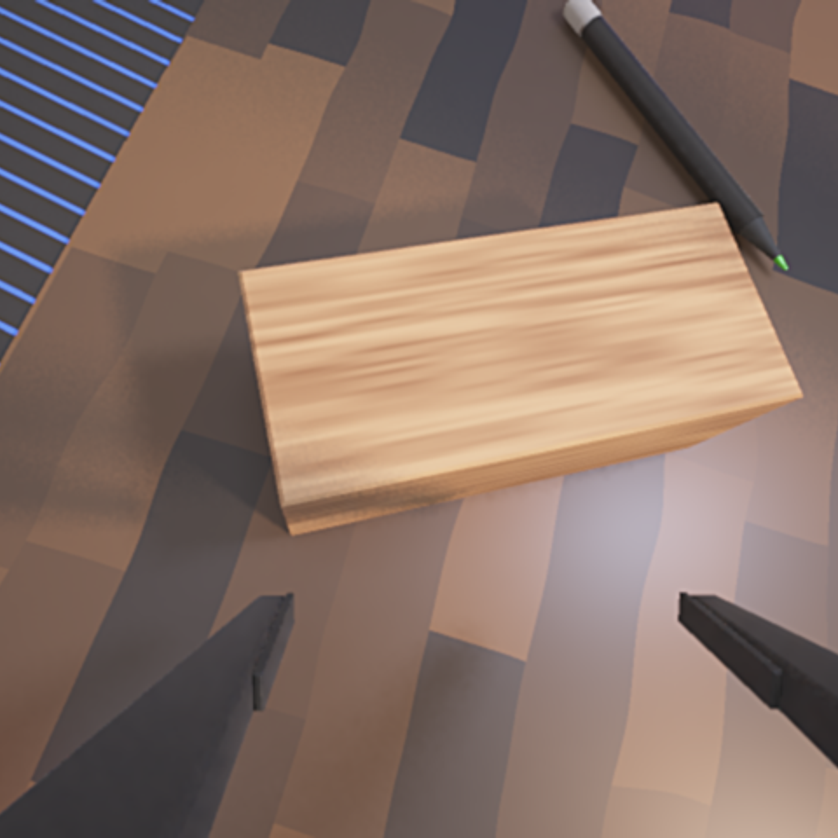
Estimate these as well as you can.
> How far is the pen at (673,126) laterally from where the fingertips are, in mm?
About 77 millimeters to the right.
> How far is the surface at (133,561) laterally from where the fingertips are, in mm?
About 82 millimeters to the left.
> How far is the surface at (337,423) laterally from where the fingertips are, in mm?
About 28 millimeters to the left.
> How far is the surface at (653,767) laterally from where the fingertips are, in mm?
About 48 millimeters to the right.
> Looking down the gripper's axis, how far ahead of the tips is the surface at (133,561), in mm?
The surface at (133,561) is 39 millimeters ahead.
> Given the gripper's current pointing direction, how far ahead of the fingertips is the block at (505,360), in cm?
The block at (505,360): 2.1 centimeters.
